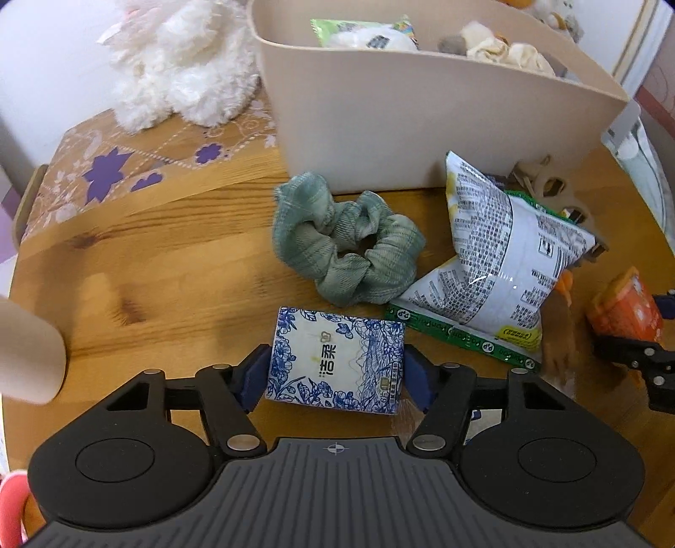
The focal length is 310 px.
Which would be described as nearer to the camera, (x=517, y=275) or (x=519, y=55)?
(x=517, y=275)

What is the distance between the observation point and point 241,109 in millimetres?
267

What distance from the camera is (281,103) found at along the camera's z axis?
0.479ft

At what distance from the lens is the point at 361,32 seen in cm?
14.9

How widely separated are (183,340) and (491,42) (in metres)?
0.363

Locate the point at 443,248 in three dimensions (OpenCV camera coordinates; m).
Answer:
(0.073, -0.020, 0.206)

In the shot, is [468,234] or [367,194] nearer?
[468,234]

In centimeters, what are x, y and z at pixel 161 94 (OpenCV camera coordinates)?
(-17.3, -18.0, 23.7)

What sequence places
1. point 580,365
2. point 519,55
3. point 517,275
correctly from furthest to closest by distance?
point 519,55
point 580,365
point 517,275

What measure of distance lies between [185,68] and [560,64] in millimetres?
370

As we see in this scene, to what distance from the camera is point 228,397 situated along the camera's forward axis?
8.1 centimetres

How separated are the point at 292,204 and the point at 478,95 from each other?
11.5cm

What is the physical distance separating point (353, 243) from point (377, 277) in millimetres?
27

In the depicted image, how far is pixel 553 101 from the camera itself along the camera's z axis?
5.30 inches

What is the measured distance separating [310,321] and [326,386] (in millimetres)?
30

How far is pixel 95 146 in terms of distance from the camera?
266 millimetres

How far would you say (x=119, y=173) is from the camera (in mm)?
241

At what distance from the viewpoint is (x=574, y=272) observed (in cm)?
20.0

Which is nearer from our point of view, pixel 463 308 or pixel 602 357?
pixel 463 308

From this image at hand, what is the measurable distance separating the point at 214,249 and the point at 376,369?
13.6cm

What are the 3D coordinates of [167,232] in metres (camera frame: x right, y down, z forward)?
(-0.127, -0.033, 0.210)

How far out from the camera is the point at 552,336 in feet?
0.499

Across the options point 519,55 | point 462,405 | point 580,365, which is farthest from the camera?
point 519,55
